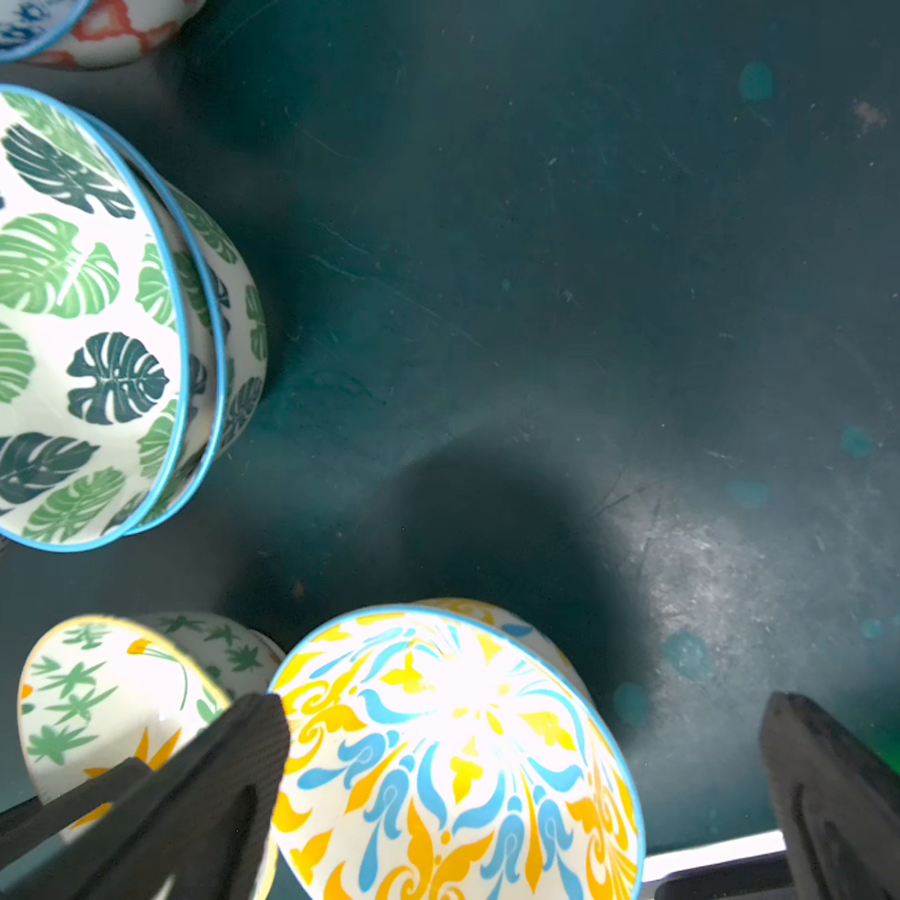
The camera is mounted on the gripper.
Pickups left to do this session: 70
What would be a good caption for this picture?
A gripper hovers over colorful patterned bowls on a worn, dark green surface.
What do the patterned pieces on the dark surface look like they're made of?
Glazed ceramic
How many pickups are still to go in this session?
70 pickups
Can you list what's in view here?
Several patterned bowls, a dark scuffed surface, and two dark gripper fingers at the bottom edge.
Are my finger tips less than 20 centimetres off from the yellow-and-blue bowl located at (454, 739)? (Y/N)
Y
